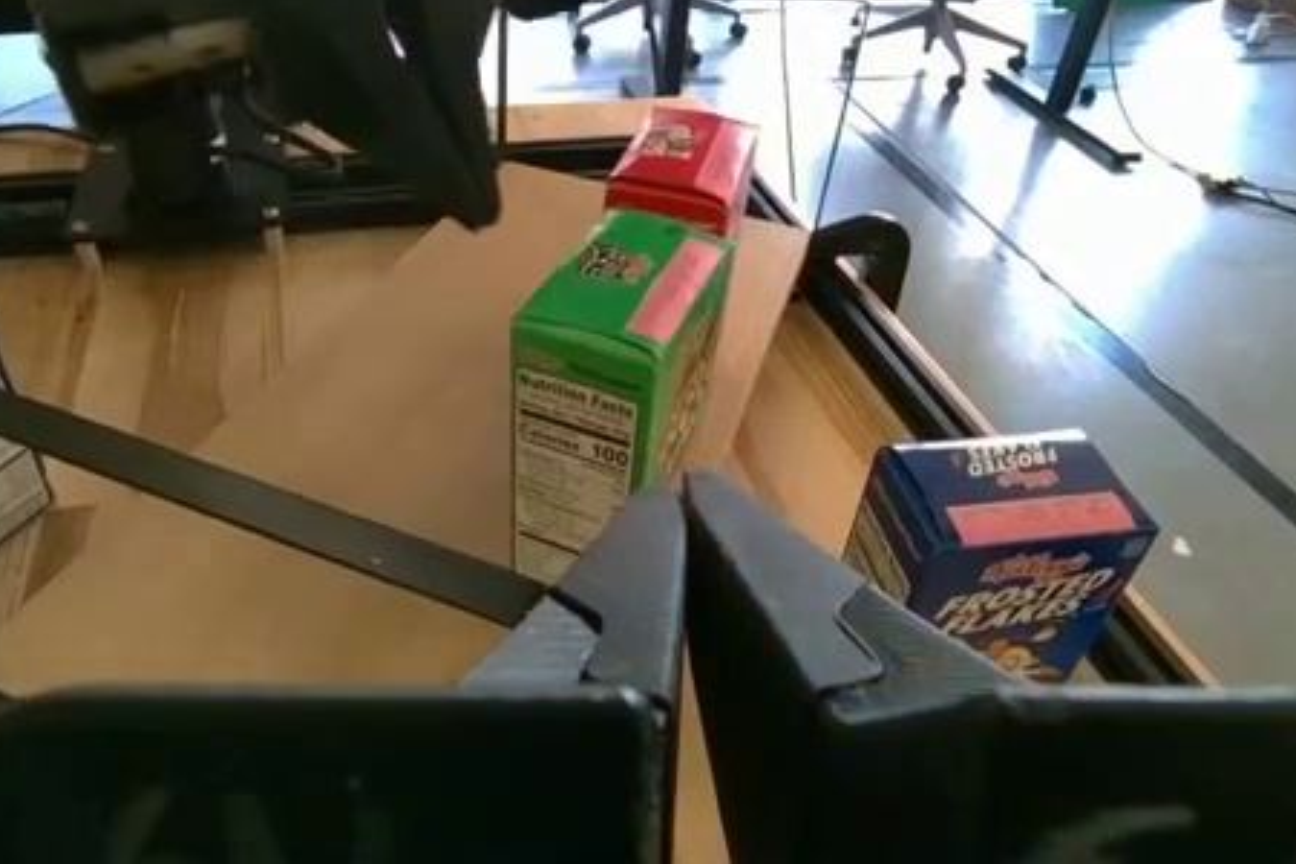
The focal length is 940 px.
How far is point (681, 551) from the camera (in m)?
0.08
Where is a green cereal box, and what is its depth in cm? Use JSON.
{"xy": [614, 335], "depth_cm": 22.5}
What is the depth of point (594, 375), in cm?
22.8
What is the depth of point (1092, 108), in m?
3.17
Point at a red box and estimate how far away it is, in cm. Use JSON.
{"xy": [684, 168], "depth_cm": 32.5}
